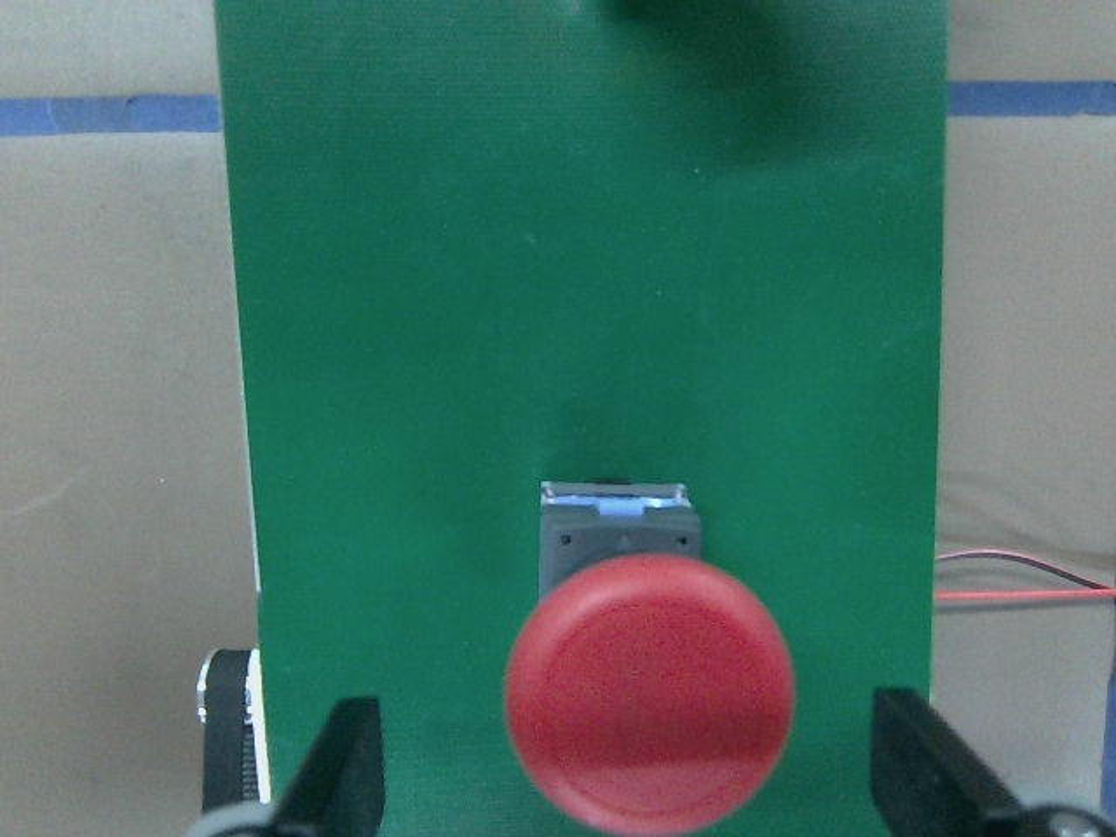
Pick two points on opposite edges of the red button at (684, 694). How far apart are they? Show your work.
Actual span ~ 5.0 cm
Edge pixels: (506, 694), (792, 694)
Apparent span = 792 - 506 = 286 px
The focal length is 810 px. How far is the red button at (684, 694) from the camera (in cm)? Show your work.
Distance = focal length * actual span / apparent span = 810 * 5.0 / 286 = 14.2 cm
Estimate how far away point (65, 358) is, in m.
0.239
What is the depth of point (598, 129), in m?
0.166
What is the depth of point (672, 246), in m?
0.168
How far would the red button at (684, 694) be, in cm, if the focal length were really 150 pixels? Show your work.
Distance = focal length * actual span / apparent span = 150 * 5.0 / 286 = 2.6 cm
